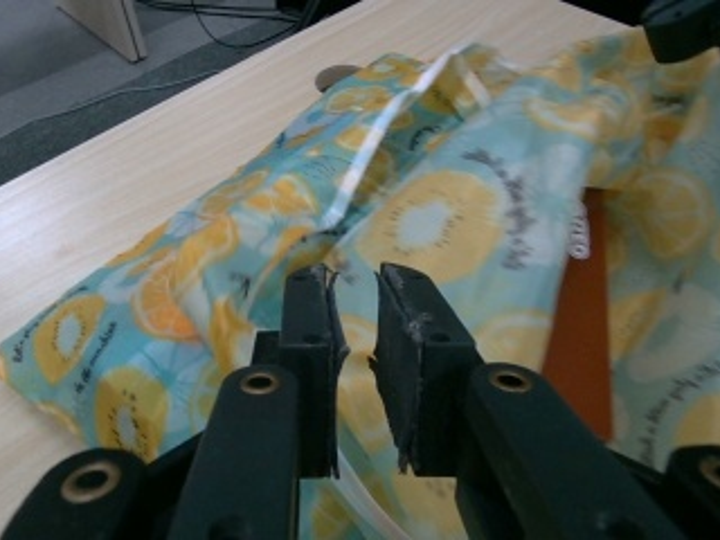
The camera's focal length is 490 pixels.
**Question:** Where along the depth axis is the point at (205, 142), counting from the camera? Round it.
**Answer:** 0.36 meters

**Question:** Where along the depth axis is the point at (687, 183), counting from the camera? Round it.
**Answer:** 0.25 meters

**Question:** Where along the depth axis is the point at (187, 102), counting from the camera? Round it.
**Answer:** 0.38 meters

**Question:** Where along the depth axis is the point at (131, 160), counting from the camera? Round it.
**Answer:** 0.34 meters

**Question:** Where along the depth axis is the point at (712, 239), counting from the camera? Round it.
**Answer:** 0.23 meters

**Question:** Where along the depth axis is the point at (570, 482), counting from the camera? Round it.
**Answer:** 0.05 meters

